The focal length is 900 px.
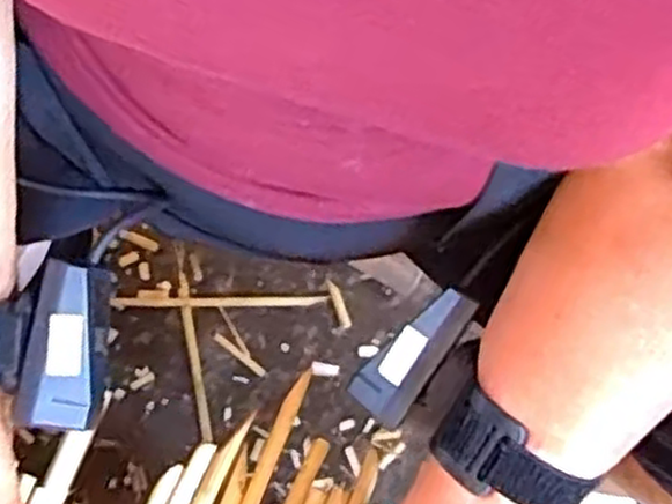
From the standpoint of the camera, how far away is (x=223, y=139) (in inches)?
14.09

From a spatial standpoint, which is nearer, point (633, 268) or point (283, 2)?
point (283, 2)

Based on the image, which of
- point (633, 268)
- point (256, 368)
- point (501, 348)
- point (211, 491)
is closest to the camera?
point (633, 268)

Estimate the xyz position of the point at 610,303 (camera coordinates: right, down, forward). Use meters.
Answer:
(0.101, 0.019, 0.328)

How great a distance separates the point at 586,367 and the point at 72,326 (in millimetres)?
207

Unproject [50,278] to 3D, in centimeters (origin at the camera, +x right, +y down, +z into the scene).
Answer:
(-11.7, 1.1, 37.3)

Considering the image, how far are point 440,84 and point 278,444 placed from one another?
0.275 m

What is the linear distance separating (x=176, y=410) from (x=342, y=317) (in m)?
0.157

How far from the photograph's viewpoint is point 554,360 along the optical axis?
33.6 cm

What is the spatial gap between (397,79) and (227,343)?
0.526m

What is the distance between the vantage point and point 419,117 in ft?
0.889

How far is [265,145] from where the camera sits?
353 mm

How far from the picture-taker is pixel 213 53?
10.57 inches

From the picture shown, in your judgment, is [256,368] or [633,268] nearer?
[633,268]

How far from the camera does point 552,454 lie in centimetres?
34.6

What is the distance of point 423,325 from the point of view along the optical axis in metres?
0.393

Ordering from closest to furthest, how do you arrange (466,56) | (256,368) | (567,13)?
1. (567,13)
2. (466,56)
3. (256,368)

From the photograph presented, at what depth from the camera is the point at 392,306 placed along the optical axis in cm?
75.4

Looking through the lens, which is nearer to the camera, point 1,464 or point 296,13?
point 296,13

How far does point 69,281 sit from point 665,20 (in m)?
0.259

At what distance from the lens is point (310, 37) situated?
25.3 cm

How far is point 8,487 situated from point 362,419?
0.388 metres

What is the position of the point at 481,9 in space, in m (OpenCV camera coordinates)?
(0.037, -0.062, 0.229)
